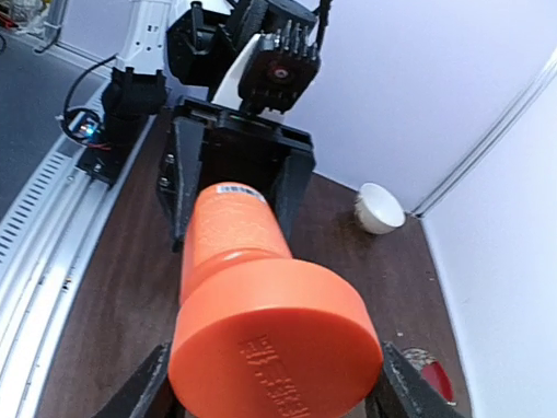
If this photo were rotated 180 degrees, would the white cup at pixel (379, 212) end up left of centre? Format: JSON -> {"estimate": "yes"}
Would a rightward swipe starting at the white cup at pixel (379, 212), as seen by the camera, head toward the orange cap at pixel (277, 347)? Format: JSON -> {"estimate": "no"}
